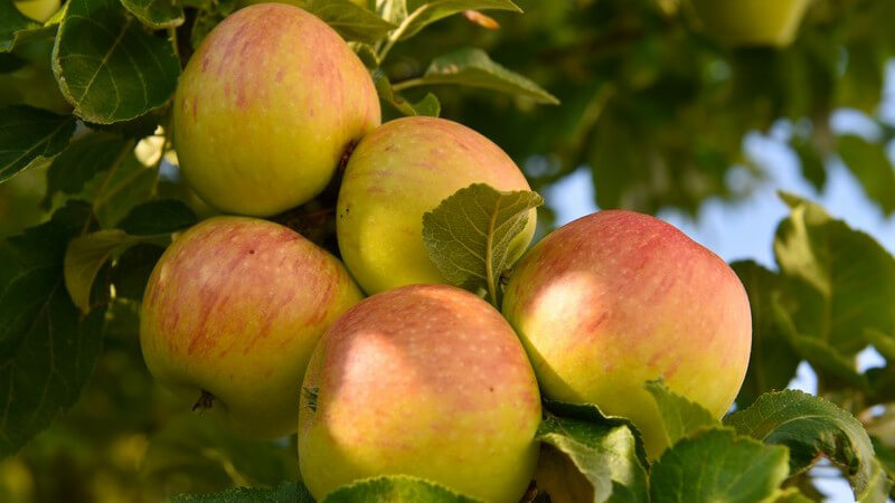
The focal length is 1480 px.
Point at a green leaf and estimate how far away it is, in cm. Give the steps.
Pixel: (479, 76)
Endpoints: (396, 84), (558, 100)
Size in the image = sqrt((558 - 396)^2 + (100 - 84)^2) = 163 px
Real size: about 6.1 cm
Distance = focal length * real size / size in the image = 1480 * 6.1 / 163 = 55.4 cm
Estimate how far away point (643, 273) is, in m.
0.421
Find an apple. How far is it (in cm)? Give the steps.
Pixel: (630, 318)
Endpoints: (514, 273), (746, 362)
Size in the image = sqrt((746 - 514)^2 + (362 - 273)^2) = 248 px
Real size: about 7.1 cm
Distance = focal length * real size / size in the image = 1480 * 7.1 / 248 = 42.4 cm
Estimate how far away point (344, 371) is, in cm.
40.7
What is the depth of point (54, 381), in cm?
51.7
